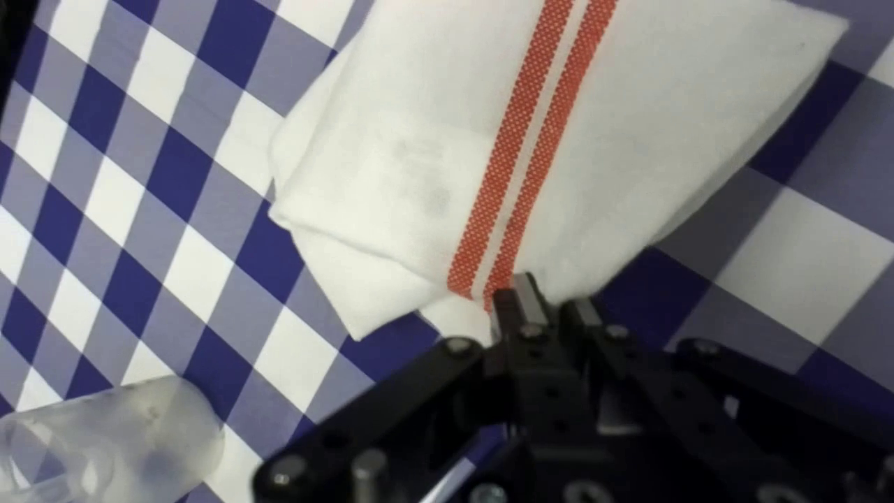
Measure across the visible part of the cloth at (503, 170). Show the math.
True size ≈ 16.0 cm
Edge pixels: (272, 170), (735, 170)
Apparent size = 735 - 272 = 463 px
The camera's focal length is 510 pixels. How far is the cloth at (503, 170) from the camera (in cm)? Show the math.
Distance from the camera = focal length × true size / apparent size = 510 × 16.0 / 463 = 17.6 cm
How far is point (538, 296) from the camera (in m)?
0.154
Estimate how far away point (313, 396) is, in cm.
28.1
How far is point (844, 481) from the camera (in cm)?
9.6
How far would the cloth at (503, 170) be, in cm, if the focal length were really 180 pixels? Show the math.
Distance from the camera = focal length × true size / apparent size = 180 × 16.0 / 463 = 6.2 cm
